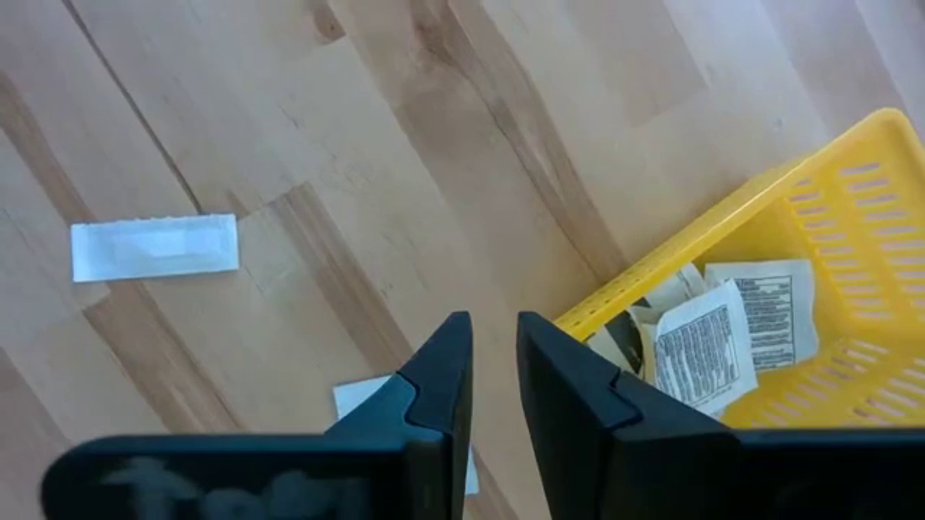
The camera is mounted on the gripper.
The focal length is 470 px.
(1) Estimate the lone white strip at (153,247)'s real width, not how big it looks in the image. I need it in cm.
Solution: 2.3 cm.
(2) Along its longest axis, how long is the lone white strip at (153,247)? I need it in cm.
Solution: 6.3 cm.
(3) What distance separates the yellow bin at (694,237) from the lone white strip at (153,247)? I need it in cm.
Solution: 20.2 cm.
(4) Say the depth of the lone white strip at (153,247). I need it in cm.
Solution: 18.3 cm.
